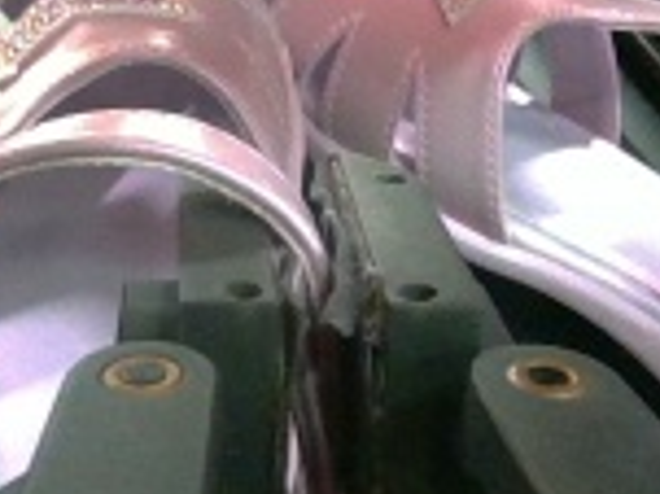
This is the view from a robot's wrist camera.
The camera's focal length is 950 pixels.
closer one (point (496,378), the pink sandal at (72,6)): Point (496,378)
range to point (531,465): 6.7 cm
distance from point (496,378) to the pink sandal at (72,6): 8.1 cm
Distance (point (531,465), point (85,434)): 3.2 cm
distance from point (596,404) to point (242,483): 3.1 cm
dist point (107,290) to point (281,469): 4.9 cm
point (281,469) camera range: 8.5 cm
